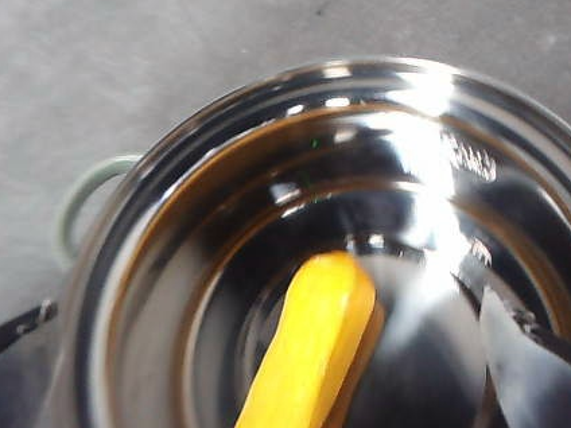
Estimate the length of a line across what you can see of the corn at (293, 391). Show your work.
True size ≈ 4.7 cm
Edge pixels: (254, 376), (345, 411)
Size in pixels = √((345 - 254)² + (411 - 376)²) = 97 px
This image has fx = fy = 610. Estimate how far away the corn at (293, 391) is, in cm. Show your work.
Distance = focal length × true size / size in pixels = 610 × 4.7 / 97 = 29.6 cm
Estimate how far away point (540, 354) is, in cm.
10.9
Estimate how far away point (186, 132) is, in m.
0.284
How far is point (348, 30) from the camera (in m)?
0.472
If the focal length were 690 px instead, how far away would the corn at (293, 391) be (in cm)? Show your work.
Distance = focal length × true size / size in pixels = 690 × 4.7 / 97 = 33.4 cm
